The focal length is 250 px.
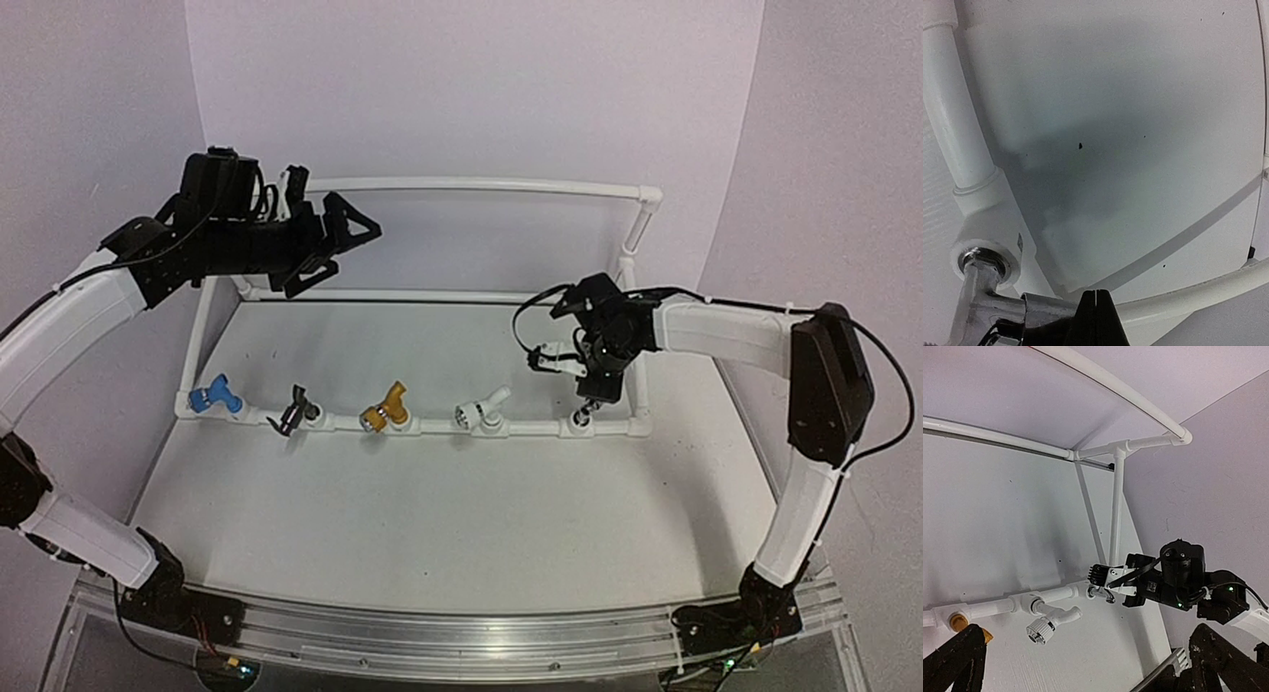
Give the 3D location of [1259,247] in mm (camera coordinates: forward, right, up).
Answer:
(449, 360, -164)

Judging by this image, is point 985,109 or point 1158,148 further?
point 1158,148

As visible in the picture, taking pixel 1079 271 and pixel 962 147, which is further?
pixel 1079 271

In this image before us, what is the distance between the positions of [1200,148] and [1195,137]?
0.017 m

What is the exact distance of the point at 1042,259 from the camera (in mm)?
189

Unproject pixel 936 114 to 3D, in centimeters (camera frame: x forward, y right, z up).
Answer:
(10.6, -8.0, 2.9)

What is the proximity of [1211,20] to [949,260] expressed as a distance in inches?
12.63

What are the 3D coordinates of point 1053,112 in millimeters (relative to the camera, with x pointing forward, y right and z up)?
(160, -28, 40)

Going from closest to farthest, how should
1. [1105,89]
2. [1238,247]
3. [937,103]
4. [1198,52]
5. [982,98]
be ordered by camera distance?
[937,103], [982,98], [1105,89], [1198,52], [1238,247]

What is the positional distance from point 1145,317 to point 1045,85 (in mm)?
197

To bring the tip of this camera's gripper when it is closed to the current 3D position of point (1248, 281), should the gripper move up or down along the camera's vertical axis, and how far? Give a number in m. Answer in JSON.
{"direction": "down", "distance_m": 0.050}

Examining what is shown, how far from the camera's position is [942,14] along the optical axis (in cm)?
8.9

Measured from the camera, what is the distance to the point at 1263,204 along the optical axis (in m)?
0.388

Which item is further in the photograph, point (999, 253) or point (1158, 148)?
point (1158, 148)

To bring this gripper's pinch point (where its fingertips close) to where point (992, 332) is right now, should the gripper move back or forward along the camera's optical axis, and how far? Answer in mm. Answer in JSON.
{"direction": "back", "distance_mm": 20}

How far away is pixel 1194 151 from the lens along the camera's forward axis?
24.2cm

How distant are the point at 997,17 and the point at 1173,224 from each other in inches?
9.87

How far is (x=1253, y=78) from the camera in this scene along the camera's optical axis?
0.268 m

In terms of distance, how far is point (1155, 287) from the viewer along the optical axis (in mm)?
281

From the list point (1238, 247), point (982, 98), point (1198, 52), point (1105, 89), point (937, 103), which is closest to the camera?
point (937, 103)

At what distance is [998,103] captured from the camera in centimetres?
14.1

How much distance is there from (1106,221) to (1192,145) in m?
0.116

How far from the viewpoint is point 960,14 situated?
11.2cm

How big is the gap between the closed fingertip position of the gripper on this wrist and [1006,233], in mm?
55

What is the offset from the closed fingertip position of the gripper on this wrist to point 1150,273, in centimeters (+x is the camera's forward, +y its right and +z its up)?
(17.1, 6.0, -6.4)

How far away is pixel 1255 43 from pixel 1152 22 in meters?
0.193

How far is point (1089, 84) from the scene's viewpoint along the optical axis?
0.546ft
